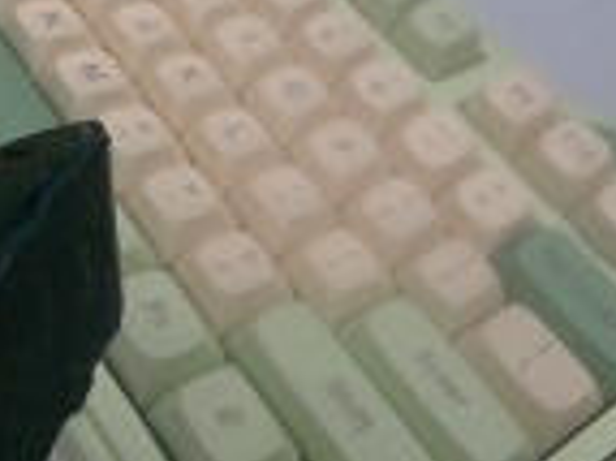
- Hey, which is nearer the camera, the spot at (187, 402) or the spot at (458, 234)?
A: the spot at (187, 402)
B: the spot at (458, 234)
- A
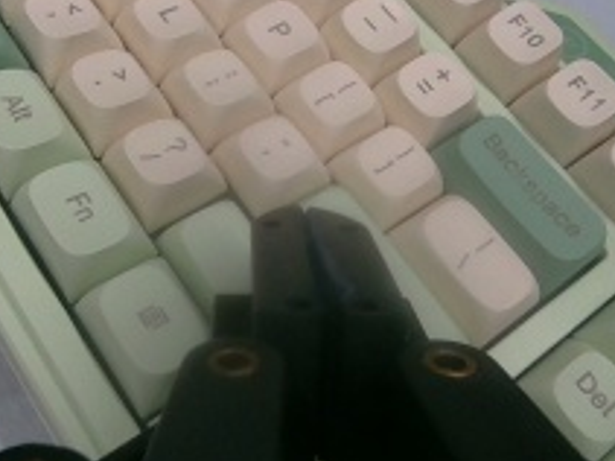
- Hey, which is nearer the camera, the spot at (499, 65) or the spot at (243, 453)?
A: the spot at (243, 453)
B: the spot at (499, 65)
- A
